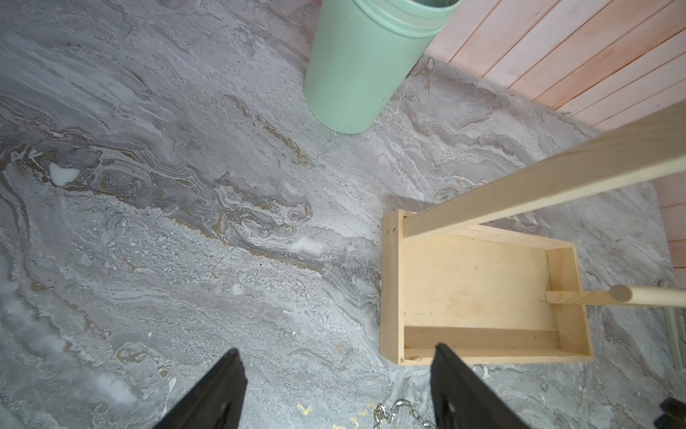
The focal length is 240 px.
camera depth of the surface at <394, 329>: 24.8 centimetres
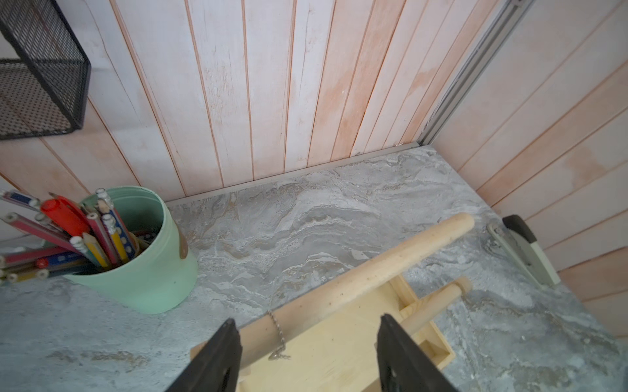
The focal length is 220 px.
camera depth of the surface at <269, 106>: 38.1 centimetres
